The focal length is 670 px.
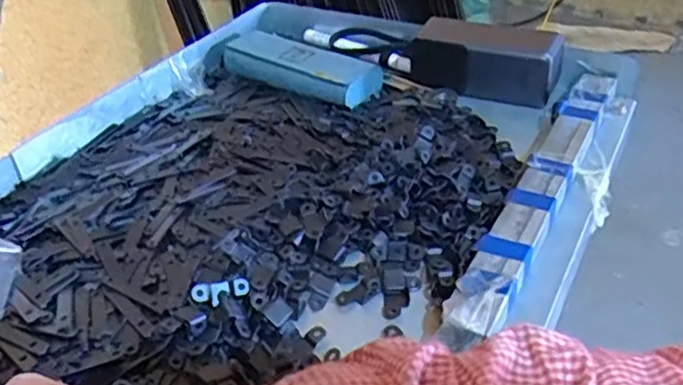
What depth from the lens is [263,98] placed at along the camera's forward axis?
0.63m

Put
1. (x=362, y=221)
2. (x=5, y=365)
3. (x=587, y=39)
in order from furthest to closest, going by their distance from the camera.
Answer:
(x=587, y=39) > (x=362, y=221) > (x=5, y=365)

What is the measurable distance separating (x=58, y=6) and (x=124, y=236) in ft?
3.42

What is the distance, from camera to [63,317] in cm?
38.7

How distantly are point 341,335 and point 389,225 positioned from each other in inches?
3.52

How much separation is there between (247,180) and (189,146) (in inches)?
2.86

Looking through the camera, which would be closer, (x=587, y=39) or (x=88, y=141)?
(x=88, y=141)

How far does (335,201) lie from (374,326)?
0.343 ft

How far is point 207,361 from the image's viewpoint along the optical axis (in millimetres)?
380

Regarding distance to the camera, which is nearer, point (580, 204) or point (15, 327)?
point (15, 327)

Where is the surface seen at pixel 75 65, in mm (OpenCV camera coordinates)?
(-548, -262, 1387)

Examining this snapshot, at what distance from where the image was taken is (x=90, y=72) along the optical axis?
1.43 m

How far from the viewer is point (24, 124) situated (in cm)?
134.5

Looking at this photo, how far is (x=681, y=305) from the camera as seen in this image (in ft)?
5.22

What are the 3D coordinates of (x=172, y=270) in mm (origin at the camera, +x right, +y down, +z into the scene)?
(-107, 49, 427)

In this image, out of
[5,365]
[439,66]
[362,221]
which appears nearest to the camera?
[5,365]

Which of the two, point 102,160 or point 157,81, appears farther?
point 157,81

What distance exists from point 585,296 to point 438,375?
4.670ft

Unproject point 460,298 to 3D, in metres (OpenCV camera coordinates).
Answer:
(0.068, 0.061, 0.385)

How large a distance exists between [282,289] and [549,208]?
0.613 feet

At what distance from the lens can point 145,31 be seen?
1547 mm

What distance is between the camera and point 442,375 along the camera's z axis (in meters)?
0.28

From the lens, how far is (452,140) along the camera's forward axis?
1.781 feet
